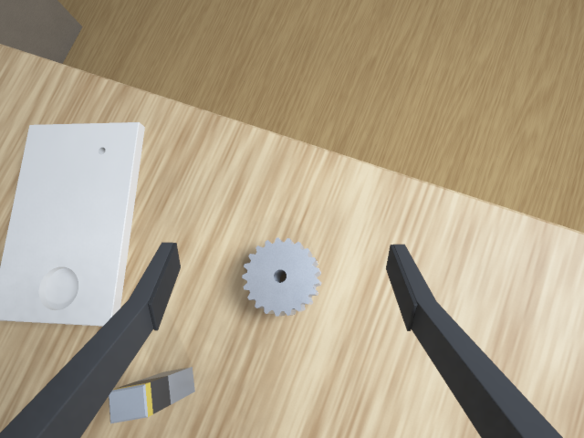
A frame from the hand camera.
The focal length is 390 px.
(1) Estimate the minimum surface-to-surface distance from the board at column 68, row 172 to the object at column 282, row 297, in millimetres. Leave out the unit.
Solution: 87
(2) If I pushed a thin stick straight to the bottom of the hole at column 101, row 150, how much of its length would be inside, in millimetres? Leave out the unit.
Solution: 5
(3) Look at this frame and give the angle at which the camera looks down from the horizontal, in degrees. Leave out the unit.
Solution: 75
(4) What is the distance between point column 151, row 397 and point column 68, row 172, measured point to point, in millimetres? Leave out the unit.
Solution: 174
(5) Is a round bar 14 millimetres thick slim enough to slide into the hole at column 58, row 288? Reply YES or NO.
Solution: YES
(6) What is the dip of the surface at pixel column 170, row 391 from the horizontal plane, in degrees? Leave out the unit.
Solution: 90
